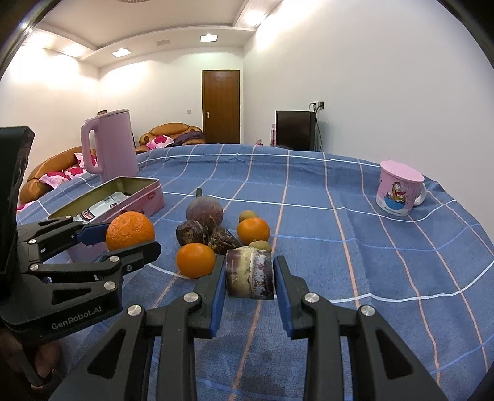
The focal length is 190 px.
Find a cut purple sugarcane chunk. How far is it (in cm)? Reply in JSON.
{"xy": [249, 266], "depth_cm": 10.7}
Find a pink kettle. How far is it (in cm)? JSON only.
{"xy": [115, 152], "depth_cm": 43.3}
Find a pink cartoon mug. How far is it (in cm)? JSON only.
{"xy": [402, 190], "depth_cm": 26.0}
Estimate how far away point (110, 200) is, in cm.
33.1
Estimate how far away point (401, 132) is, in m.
0.74
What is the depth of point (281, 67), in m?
1.94
